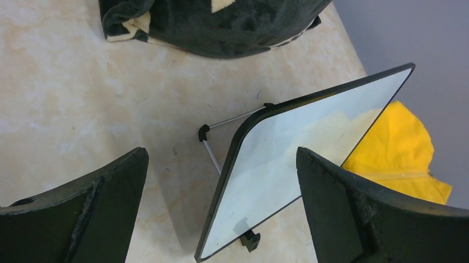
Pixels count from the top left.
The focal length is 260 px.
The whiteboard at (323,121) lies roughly 12.8 cm from the fingertips.
